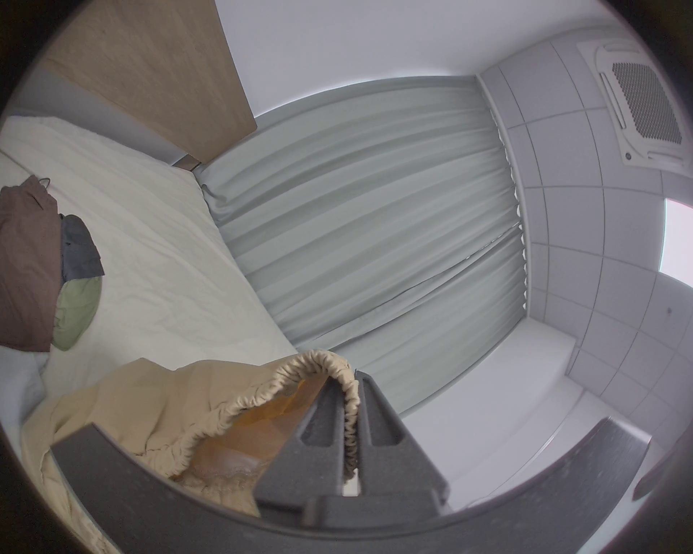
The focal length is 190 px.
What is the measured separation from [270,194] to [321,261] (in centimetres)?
52.4

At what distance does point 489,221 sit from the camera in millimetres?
1415

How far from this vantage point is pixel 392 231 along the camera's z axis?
1238mm

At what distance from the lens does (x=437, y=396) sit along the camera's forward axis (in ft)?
5.622

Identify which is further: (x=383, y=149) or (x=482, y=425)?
(x=482, y=425)

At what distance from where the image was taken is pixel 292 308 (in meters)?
1.224

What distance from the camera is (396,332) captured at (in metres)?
1.429

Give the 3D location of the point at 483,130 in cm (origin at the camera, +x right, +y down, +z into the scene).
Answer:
(124.7, -133.8, 116.7)

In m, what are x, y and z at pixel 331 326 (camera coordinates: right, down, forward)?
(-0.109, 0.357, 1.334)

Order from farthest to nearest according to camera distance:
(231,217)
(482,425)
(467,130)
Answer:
(482,425) → (467,130) → (231,217)

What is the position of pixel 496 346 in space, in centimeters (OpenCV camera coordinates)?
(184.1, 84.1, 183.1)

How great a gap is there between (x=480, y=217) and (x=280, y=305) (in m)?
1.767

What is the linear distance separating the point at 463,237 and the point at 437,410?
1744 mm

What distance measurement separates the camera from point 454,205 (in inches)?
50.74

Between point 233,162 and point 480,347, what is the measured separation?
8.982 ft

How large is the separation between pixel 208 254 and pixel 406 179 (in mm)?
1264

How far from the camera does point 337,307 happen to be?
51.45 inches

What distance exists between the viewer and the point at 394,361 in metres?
1.487

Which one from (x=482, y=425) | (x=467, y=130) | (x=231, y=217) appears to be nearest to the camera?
(x=231, y=217)

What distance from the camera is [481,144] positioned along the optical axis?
119.7 centimetres

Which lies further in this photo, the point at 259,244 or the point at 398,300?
the point at 398,300

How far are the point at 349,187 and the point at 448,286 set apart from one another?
108.6 centimetres

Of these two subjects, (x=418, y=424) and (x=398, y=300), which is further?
(x=418, y=424)
